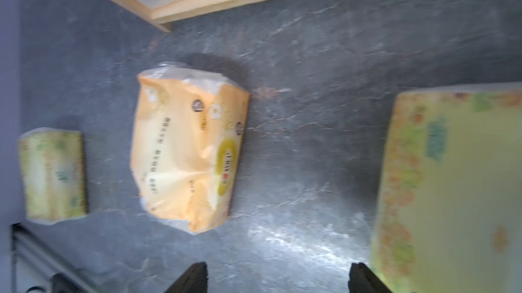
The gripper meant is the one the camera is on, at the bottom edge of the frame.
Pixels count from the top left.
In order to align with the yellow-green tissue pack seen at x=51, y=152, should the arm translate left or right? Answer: Left.
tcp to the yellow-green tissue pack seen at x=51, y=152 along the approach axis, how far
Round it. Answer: 7 in.
